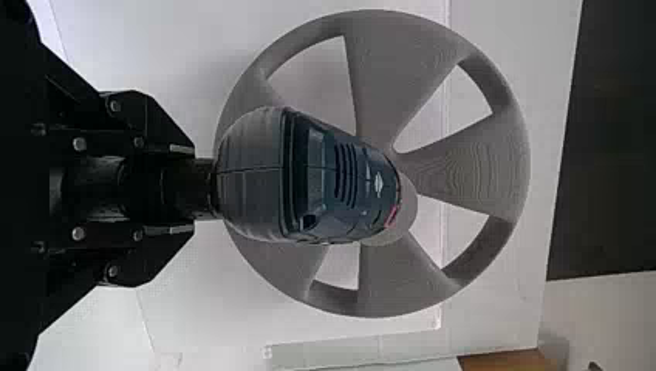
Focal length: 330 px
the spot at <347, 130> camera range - 38.3 cm
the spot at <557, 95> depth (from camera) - 95.5 cm
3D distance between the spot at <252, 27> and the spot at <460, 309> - 110.9 cm
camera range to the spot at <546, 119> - 97.2 cm
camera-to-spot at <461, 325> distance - 114.6 cm
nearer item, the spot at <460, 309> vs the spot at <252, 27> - the spot at <252, 27>
